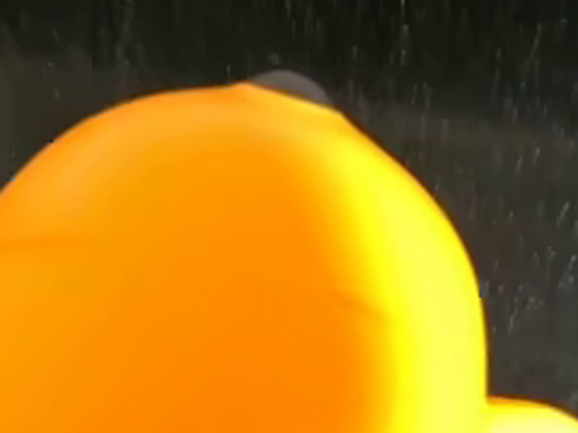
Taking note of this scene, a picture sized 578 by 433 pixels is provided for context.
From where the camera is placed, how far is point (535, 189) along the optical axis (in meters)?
0.22

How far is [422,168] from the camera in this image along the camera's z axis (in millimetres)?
225

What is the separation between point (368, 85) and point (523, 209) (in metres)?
0.05

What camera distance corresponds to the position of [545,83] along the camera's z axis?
236mm

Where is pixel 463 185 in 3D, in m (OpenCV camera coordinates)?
(0.046, -0.008, 0.224)

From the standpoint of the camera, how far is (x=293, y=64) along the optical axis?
23.6cm

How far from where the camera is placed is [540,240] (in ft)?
0.72

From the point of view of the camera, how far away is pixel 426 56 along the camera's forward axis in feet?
0.78

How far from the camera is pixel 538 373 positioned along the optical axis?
0.21m

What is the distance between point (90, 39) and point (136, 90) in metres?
0.02

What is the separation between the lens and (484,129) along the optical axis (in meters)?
0.23

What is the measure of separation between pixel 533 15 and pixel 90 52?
12.9 cm

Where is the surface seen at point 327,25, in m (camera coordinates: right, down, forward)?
(0.010, -0.056, 0.241)

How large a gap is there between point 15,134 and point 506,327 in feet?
0.48

